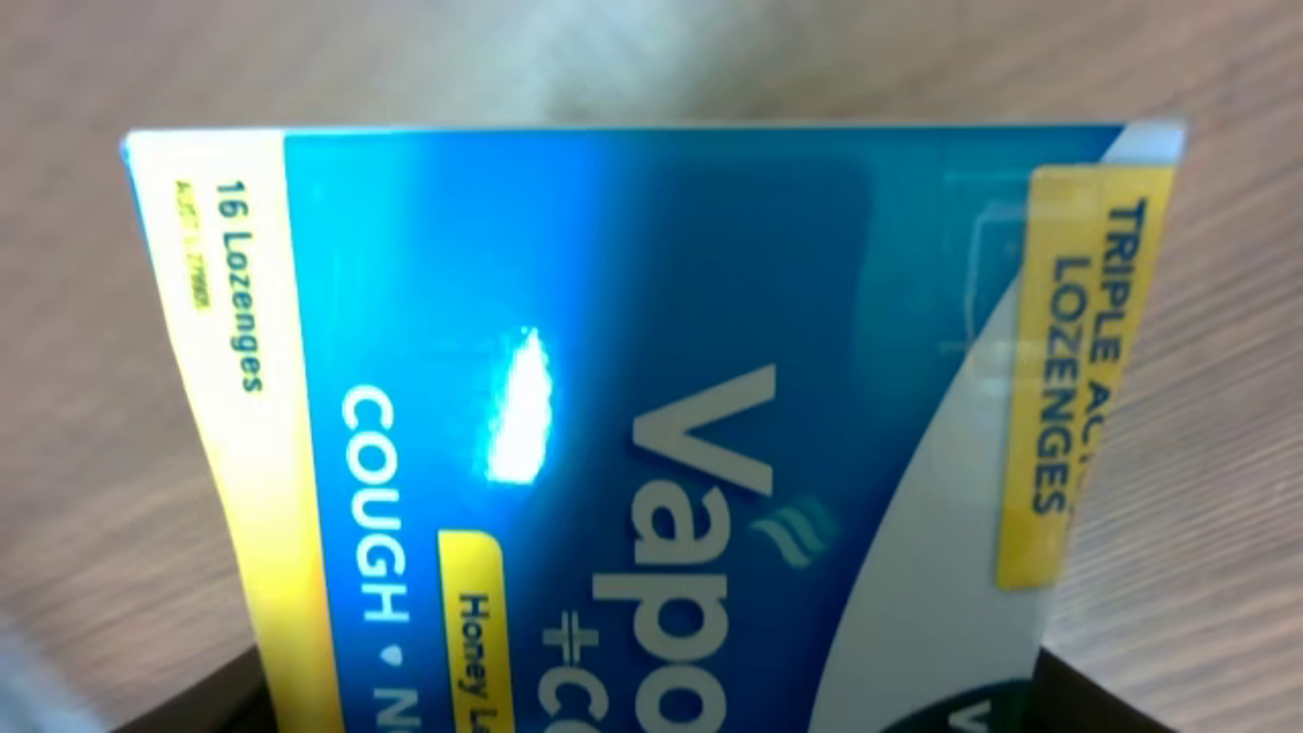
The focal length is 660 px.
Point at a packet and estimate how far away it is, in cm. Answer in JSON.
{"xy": [654, 389], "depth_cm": 5.3}
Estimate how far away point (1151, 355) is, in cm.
14.7
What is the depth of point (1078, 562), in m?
0.168
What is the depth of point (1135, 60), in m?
0.127
